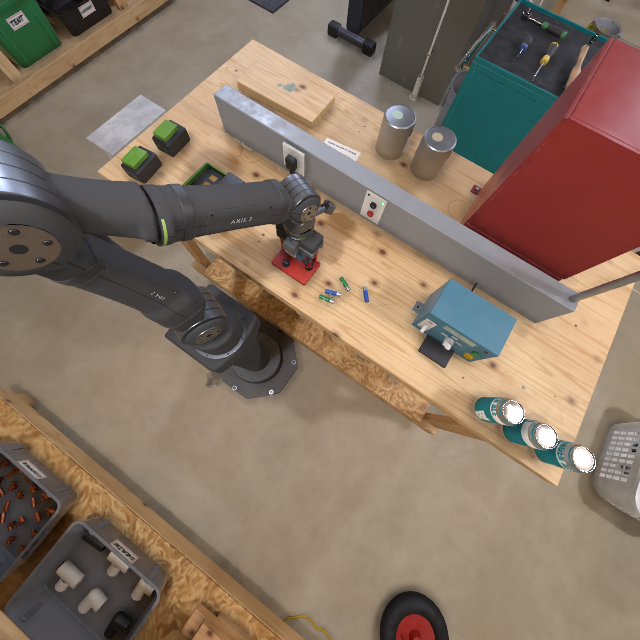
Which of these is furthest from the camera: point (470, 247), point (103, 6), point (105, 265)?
point (103, 6)

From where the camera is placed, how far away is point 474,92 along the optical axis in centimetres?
113.1

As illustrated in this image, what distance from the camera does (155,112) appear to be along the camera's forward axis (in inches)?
58.47

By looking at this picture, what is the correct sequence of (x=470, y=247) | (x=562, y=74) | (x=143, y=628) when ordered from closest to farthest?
(x=470, y=247) → (x=562, y=74) → (x=143, y=628)

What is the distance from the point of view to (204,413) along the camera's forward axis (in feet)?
5.11

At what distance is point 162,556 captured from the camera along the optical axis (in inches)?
46.88

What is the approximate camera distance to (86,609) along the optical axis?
1096mm

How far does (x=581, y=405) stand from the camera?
0.78 metres

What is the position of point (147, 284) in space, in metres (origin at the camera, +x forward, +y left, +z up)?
(0.417, 0.270, 0.056)

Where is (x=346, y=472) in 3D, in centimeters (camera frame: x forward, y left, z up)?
(151.3, -15.0, -86.5)

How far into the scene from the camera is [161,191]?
34.3cm

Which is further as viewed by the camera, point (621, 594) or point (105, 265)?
point (621, 594)

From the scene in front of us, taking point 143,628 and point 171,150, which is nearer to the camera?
point 171,150

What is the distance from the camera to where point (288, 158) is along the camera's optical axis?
0.84 m

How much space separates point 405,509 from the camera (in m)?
1.48

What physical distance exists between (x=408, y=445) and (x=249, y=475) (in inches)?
36.39

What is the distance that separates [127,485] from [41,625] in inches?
19.79

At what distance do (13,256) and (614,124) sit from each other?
91.8 cm

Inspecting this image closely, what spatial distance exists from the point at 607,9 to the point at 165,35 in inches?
172.71

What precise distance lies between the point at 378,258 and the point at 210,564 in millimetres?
1566

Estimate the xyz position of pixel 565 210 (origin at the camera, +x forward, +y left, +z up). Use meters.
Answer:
(0.619, -0.570, 0.254)

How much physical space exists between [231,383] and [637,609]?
248.7 centimetres

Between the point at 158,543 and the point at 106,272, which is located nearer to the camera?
the point at 106,272
